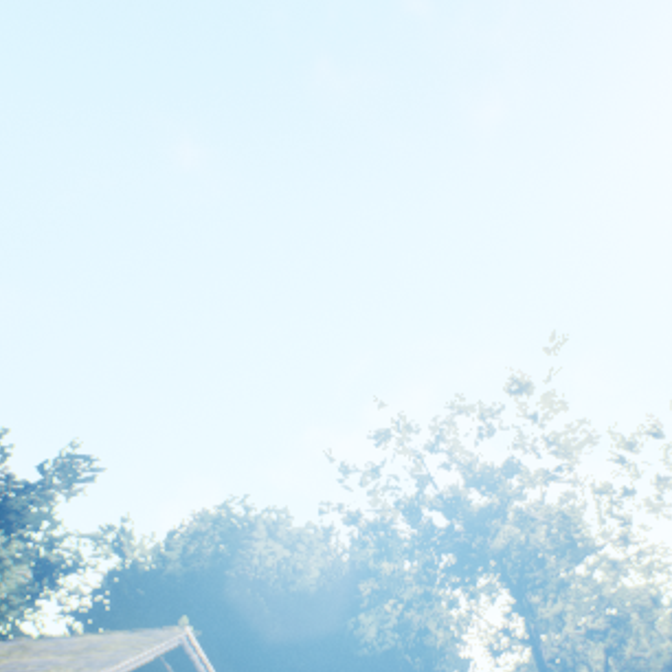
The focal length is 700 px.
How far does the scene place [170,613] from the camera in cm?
7639

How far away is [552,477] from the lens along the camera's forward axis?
101 feet

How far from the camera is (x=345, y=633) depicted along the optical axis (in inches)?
2853

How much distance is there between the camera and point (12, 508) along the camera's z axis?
46147 mm

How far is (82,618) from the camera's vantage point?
7710cm
